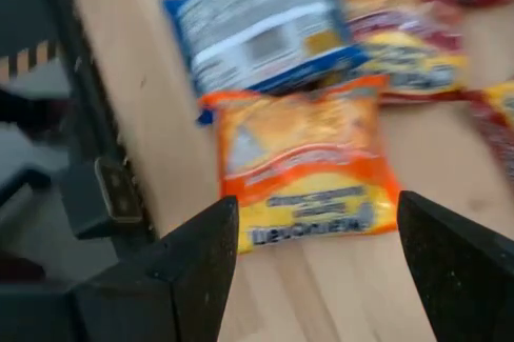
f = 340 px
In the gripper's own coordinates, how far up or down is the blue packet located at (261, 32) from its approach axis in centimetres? 5.1 up
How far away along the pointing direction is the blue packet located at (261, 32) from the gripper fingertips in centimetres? 16.6
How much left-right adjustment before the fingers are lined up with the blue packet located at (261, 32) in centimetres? 2.9 to the left
